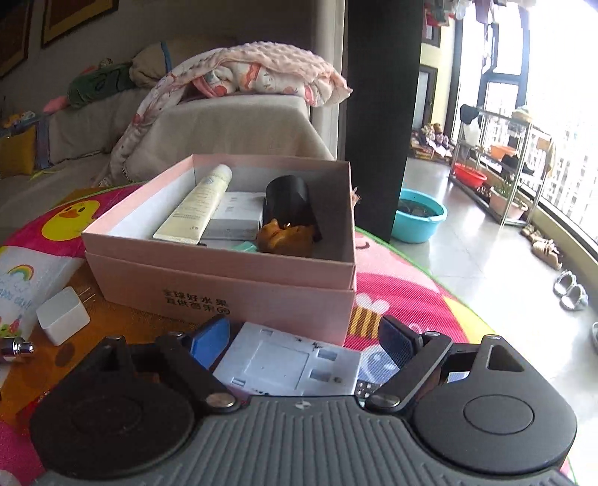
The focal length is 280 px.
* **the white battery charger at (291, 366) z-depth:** 14.7 cm
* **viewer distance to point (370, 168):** 95.9 cm
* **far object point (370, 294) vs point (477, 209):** Point (477, 209)
